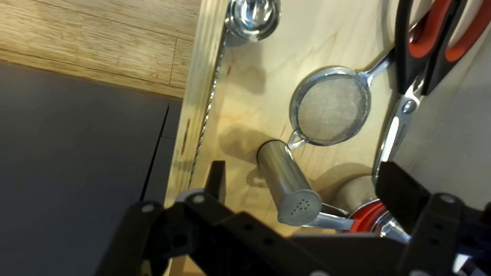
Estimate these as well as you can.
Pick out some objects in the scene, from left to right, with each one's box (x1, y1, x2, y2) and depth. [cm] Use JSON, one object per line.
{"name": "small mesh strainer", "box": [288, 49, 394, 149], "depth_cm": 25.5}
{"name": "scissors", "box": [372, 0, 491, 185], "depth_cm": 23.8}

